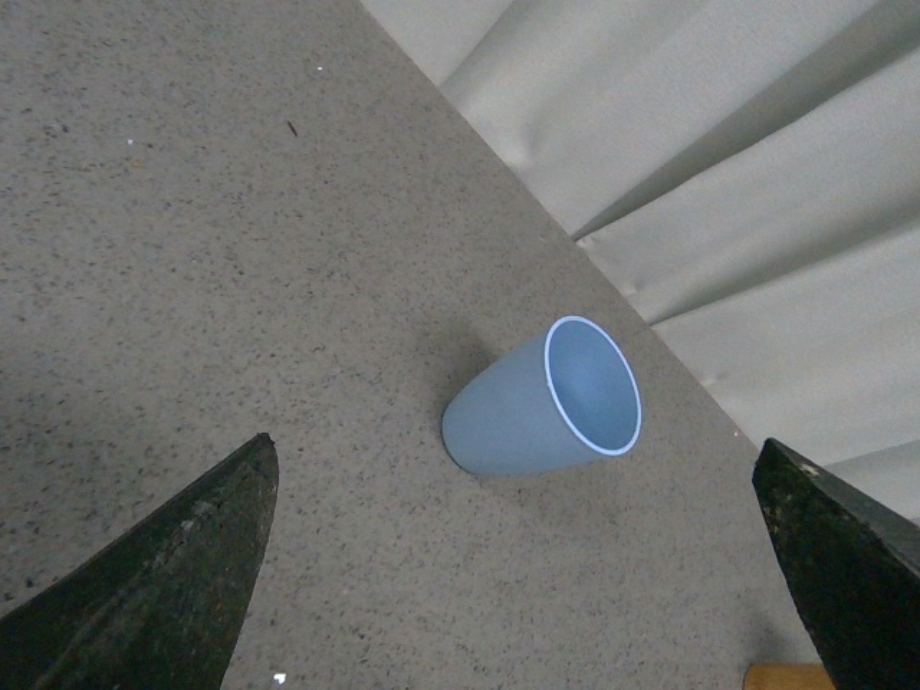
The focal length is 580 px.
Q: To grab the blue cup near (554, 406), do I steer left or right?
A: My answer: right.
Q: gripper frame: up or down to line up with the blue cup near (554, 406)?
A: Move down.
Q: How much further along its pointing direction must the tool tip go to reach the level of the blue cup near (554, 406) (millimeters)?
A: 153 millimeters or so.
